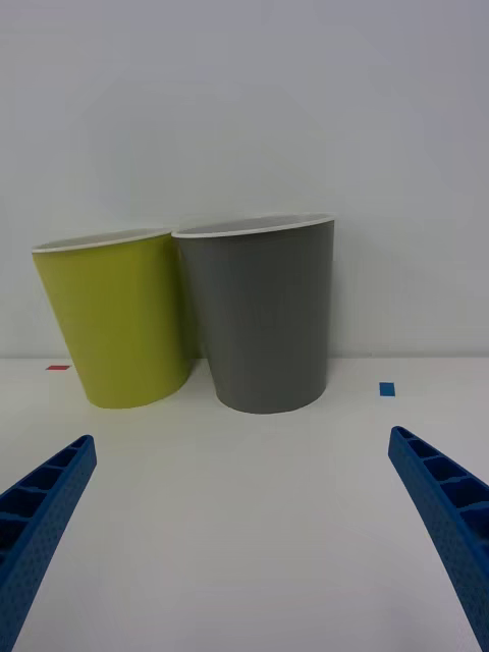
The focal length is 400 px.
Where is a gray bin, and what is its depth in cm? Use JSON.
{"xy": [262, 307], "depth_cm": 44.6}
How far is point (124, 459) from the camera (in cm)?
44.5
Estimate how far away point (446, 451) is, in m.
0.40
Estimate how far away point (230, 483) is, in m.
0.39
